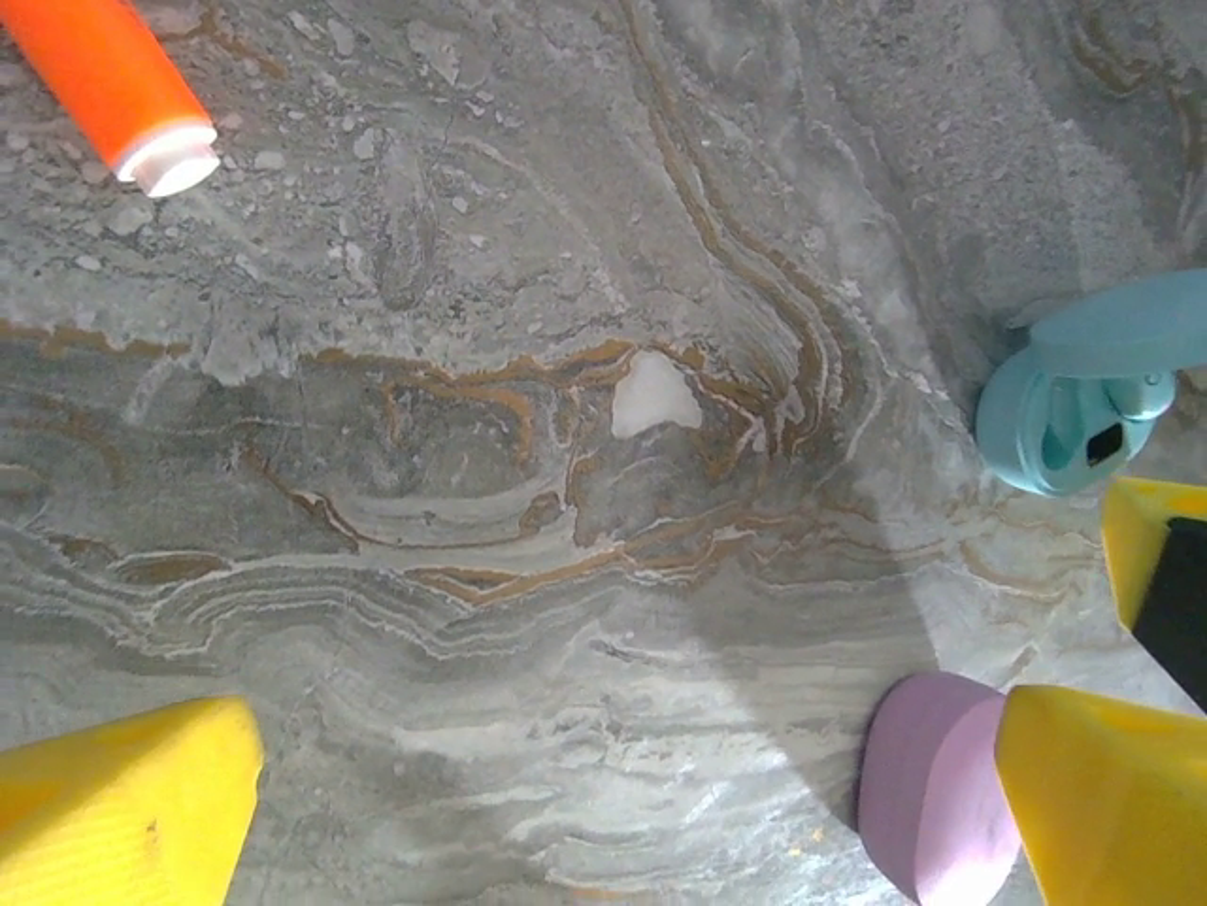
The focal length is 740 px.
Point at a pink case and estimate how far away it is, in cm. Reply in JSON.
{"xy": [934, 795], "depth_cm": 17.5}
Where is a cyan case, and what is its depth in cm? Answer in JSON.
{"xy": [1085, 404], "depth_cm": 19.2}
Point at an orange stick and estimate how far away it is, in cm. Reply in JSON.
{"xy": [123, 85], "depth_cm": 9.9}
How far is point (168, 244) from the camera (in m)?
0.116
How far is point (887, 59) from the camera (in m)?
0.170
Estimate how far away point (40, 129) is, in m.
0.107
